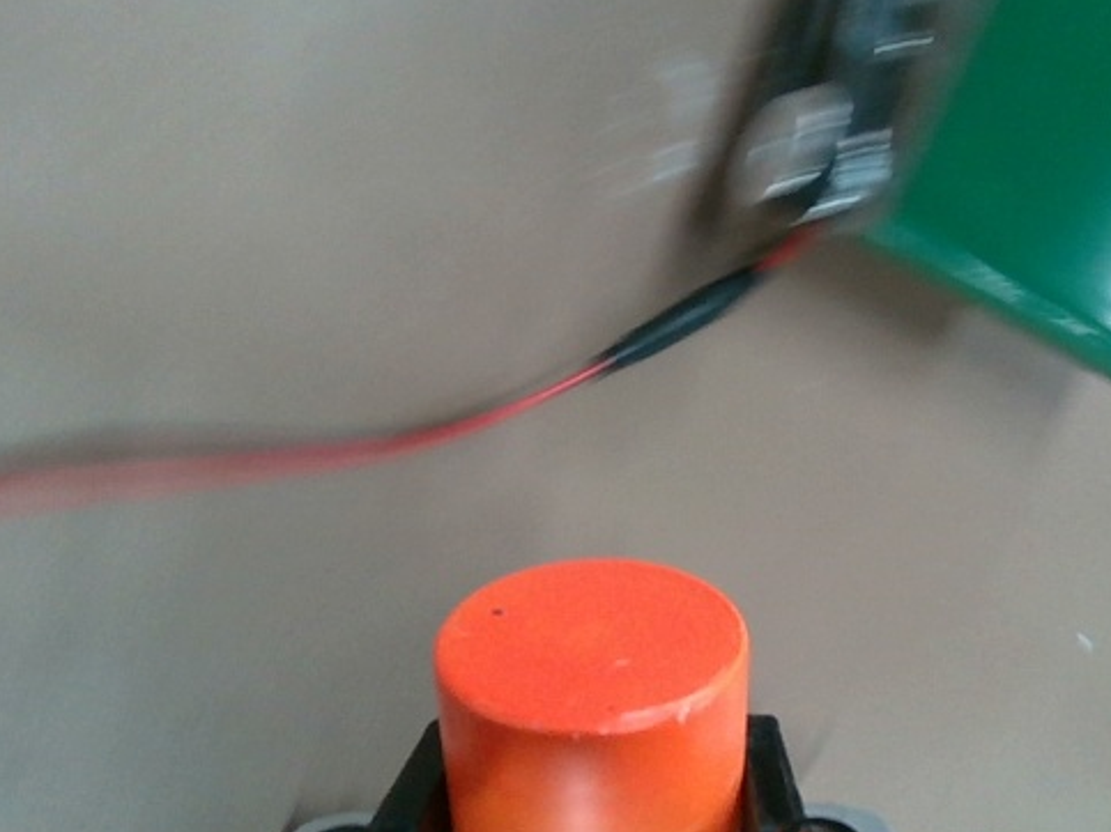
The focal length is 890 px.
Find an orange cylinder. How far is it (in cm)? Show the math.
Location: (594, 676)
Edge pixels: (447, 764), (741, 764)
Size in the image = 741 - 447 = 294 px
Actual size ≈ 4.3 cm
Depth = focal length · actual size / size in the image = 890 · 4.3 / 294 = 13.0 cm
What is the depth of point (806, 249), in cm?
28.9
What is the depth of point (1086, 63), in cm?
22.7
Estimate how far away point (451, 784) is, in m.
0.133
